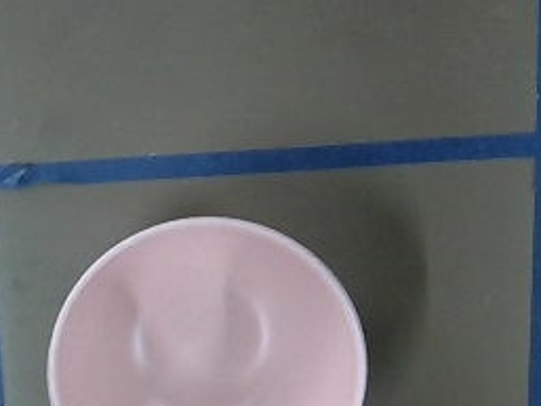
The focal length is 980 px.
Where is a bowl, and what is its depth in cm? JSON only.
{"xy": [207, 375], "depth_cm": 41.9}
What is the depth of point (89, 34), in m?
0.394
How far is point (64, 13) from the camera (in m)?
0.392
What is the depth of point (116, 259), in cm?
38.4
